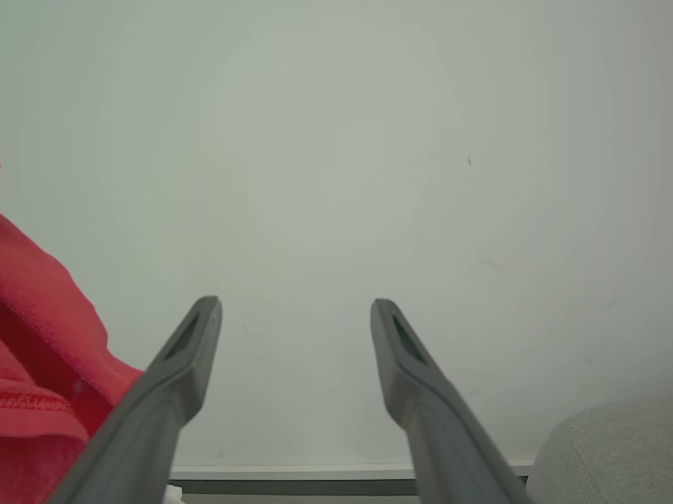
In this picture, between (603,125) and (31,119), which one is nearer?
(603,125)

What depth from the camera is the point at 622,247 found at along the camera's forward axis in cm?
58.2

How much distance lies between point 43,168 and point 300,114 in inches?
19.94

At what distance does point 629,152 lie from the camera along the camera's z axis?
1.818 feet

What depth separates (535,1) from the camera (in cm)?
52.9

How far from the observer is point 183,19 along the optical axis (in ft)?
1.911

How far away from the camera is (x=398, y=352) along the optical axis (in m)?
0.088

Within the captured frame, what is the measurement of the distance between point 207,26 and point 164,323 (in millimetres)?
521

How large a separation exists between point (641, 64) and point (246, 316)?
68.7cm

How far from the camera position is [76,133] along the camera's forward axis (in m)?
0.653

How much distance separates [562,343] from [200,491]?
0.781m

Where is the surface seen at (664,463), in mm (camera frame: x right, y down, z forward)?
(261, 167, 300)

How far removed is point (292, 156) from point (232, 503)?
70.3 centimetres

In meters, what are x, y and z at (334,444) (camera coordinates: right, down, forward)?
(-0.005, 0.382, 0.729)

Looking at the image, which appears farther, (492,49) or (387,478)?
(387,478)

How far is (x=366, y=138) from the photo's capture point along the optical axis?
1.951 feet

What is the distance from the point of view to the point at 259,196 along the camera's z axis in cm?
63.7

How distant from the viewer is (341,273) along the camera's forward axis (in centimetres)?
64.8

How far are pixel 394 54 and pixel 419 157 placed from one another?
146 mm

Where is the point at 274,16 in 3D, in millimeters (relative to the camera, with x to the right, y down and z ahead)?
(-91, -341, 569)
